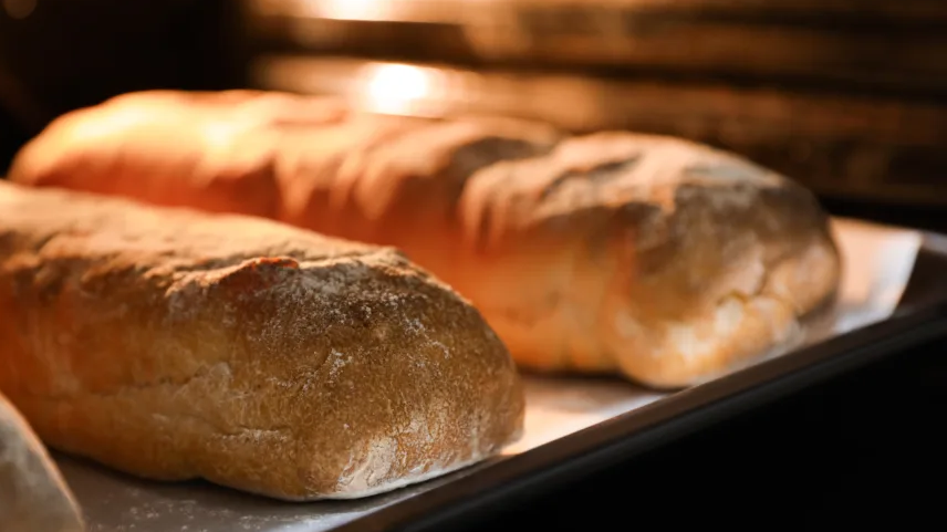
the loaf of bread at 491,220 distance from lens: 620 mm.
